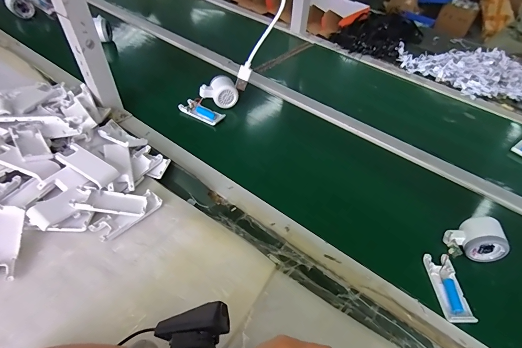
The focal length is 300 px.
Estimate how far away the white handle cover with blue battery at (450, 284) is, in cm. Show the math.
Opposite edges: (429, 254), (460, 323)
Real span ≈ 11.2 cm
Span in pixels = √((460 − 429)² + (323 − 254)²) = 76 px
Depth = focal length × real span ÷ span in pixels = 300 × 11.2 ÷ 76 = 44.2 cm
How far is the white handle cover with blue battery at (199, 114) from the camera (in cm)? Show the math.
Opposite edges: (179, 104), (218, 122)
Real span ≈ 9.8 cm
Span in pixels = √((218 − 179)² + (122 − 104)²) = 43 px
Depth = focal length × real span ÷ span in pixels = 300 × 9.8 ÷ 43 = 68.4 cm
